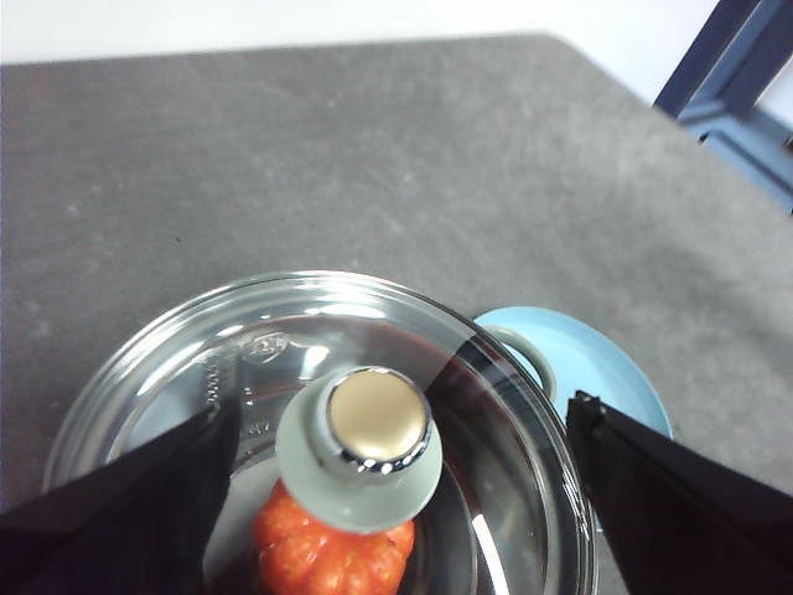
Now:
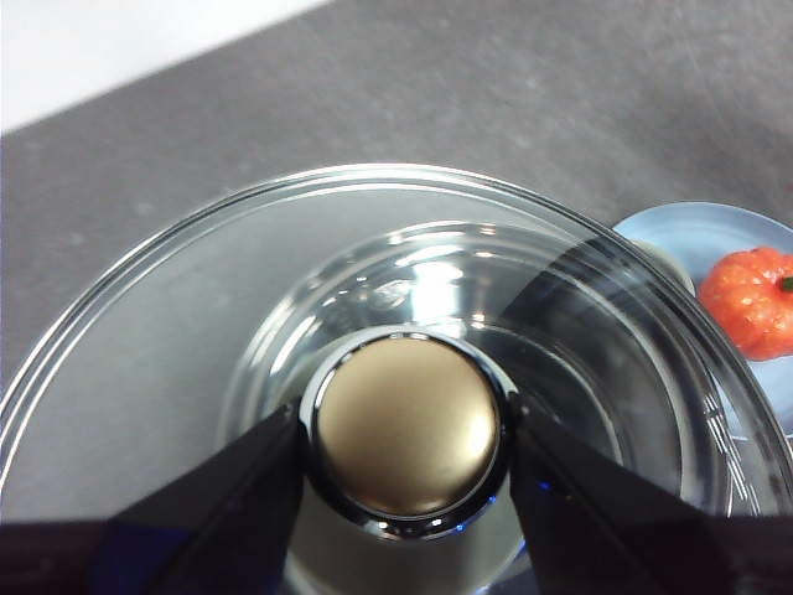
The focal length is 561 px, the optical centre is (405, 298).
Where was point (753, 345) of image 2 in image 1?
hidden
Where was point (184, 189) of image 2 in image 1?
[14, 197]
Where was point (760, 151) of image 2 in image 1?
[588, 276]
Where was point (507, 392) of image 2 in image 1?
moved
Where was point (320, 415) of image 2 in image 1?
moved
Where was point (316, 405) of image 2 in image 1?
moved
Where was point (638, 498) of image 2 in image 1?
on the gripper
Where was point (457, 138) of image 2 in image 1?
[336, 210]
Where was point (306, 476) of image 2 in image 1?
on the gripper
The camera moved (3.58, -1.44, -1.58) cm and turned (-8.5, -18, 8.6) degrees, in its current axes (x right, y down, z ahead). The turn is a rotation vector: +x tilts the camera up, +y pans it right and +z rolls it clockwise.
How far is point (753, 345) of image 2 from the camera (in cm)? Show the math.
Same point in image 1: hidden, so can't triangulate
Depth by eye ≈ 38.7 cm
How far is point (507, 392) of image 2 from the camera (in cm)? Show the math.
Same point in image 1: it moved, so can't triangulate
Depth by eye ≈ 11.8 cm
